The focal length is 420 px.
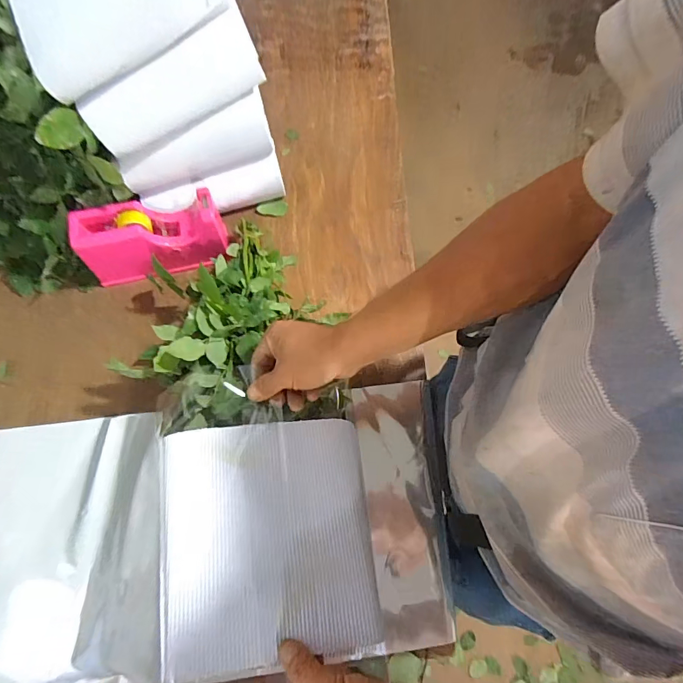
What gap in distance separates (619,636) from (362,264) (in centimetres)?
53.2

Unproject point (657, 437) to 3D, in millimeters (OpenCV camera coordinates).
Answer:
(163, 51, 216)

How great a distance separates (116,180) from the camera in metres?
0.540

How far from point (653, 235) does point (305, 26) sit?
90.9cm

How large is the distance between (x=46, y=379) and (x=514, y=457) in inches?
23.61

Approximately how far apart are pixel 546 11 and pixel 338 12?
5.283ft

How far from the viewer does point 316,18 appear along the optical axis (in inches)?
35.26

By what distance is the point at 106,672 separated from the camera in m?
0.431

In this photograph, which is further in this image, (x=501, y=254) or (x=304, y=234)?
(x=304, y=234)

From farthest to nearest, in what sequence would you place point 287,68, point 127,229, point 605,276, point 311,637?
point 287,68 → point 127,229 → point 311,637 → point 605,276

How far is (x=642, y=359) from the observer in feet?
0.708

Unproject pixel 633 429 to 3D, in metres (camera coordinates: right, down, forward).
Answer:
(0.159, 0.049, 0.228)

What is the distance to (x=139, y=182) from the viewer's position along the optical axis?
58.8 centimetres

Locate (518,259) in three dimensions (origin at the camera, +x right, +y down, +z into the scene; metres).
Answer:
(0.149, -0.066, 0.363)

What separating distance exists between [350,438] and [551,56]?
7.084 feet

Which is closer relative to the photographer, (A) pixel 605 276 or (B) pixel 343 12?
(A) pixel 605 276

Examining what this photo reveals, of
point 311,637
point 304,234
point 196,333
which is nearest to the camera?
point 311,637

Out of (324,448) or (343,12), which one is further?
(343,12)

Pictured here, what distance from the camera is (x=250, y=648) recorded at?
326 mm

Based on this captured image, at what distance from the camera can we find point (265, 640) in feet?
1.084

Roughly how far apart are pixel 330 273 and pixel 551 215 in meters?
0.366

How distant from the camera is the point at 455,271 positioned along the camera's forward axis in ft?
1.238

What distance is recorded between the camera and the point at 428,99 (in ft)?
5.813
